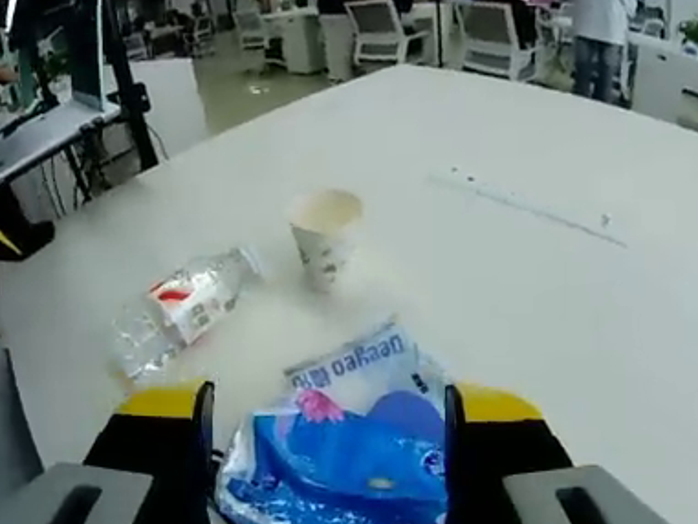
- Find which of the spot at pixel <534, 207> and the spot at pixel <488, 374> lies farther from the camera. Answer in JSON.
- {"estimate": "spot at pixel <534, 207>"}
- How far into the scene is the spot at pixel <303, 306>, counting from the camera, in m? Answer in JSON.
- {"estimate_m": 0.365}
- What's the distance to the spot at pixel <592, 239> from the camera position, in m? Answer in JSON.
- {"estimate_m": 0.396}
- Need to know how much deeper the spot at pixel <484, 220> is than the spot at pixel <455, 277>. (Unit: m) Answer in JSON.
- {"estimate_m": 0.066}
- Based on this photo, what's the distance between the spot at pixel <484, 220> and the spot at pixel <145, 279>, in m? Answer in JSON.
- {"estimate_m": 0.408}
